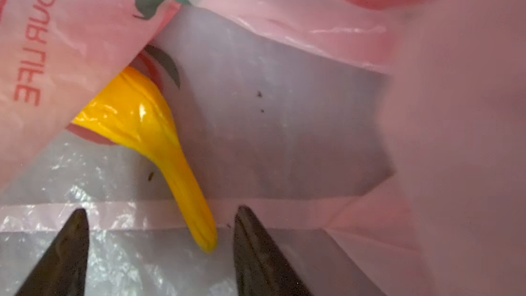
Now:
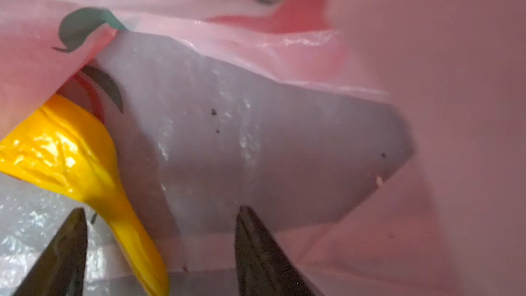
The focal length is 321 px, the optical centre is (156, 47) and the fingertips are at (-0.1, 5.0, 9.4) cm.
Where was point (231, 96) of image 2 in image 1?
[276, 82]
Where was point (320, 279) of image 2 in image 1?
[345, 243]
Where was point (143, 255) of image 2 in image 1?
[198, 207]
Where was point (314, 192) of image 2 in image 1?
[343, 168]
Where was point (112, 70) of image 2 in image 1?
[170, 49]
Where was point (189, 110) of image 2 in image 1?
[237, 90]
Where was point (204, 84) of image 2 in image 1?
[252, 67]
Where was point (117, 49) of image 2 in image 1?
[176, 29]
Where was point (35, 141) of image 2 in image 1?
[115, 102]
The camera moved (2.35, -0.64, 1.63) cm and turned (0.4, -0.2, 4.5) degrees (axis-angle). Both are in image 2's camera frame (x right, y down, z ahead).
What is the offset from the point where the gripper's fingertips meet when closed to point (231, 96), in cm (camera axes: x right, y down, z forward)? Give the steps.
Same point in image 1: (276, 82)
Lens distortion: small
Without the rotation = (276, 82) rotated by (-0.4, 0.2, -4.5) degrees = (280, 75)
Disparity in x = 280 - 231 = 49 px
Pixels from centre = 280 - 156 = 124 px
Depth = (focal length × move right - pixels from centre × move ahead) / disparity = (321 × 2.35 - 124 × 1.63) / 49 = (754.35 - 202.12) / 49 = 552.23 / 49 = 11.3 cm
Right of the camera = (x - centre x) × depth / focal length = (231 - 156) × 11.3 / 321 = 2.6 cm
Down from the camera = (y - centre y) × depth / focal length = (96 - 47) × 11.3 / 321 = 1.7 cm
Offset = (right, down, depth) - fingertips = (2.6, 1.7, 11.3) - (-0.1, 5.0, 9.4) = (2.7, -3.3, 1.9) cm
Between the fingers? no
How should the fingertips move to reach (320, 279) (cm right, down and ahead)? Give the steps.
Same point in image 1: (345, 243)
Lens distortion: small
Without the rotation = (345, 243) rotated by (-0.4, 0.2, -4.5) degrees = (362, 231)
Disparity in y = 231 - 279 = -48 px
Pixels from centre = 231 - 47 = 184 px
Depth = (focal length × move down - pixels from centre × move ahead) / disparity = (321 × (-0.64) - 184 × 1.63) / (-48) = (-205.44 - 299.92) / (-48) = -505.36 / (-48) = 10.5 cm
Right of the camera ≈ 5.4 cm
Down from the camera ≈ 7.1 cm
Offset = (right, down, depth) - fingertips = (5.4, 7.1, 10.5) - (-0.1, 5.0, 9.4) = (5.5, 2.1, 1.1) cm
Between the fingers? no
